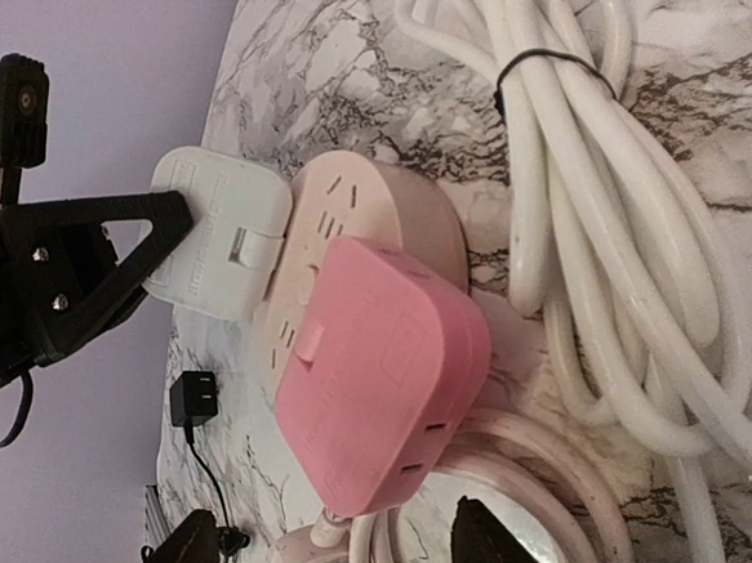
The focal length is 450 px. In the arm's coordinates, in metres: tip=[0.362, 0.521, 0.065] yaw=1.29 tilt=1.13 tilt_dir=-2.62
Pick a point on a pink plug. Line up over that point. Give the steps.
Pink plug: at (378, 374)
Where the gripper would land: (374, 522)
Error right in the picture ~ 0.007 m
Error up in the picture ~ 0.036 m
Picture right, in the arm's axes = (cos(yaw), sin(yaw)) = (cos(1.29), sin(1.29)) = (0.277, 0.961)
Picture up, in the arm's axes = (-sin(yaw), cos(yaw)) = (-0.961, 0.277)
Move = error right * picture right + error up * picture up = 0.007 * (0.277, 0.961) + 0.036 * (-0.961, 0.277) = (-0.033, 0.017) m
Target = tip + move = (0.362, 0.521) + (-0.033, 0.017) = (0.329, 0.538) m
Distance to move = sqrt((-0.033)**2 + 0.017**2) = 0.037 m
Lined up to begin with (within 0.02 m)? 0.037 >= 0.02, so no
